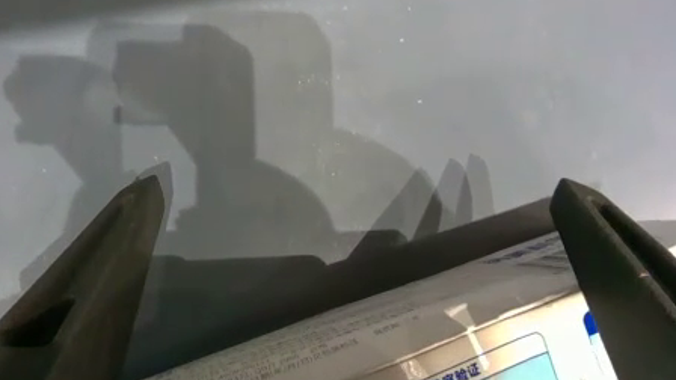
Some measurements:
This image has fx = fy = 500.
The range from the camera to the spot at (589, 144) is 169 millimeters.
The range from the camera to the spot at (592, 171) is 169 millimeters.
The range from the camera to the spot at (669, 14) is 179 millimeters.
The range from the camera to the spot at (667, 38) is 177 millimeters.
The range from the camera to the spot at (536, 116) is 171 millimeters.
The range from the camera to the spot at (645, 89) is 172 millimeters.
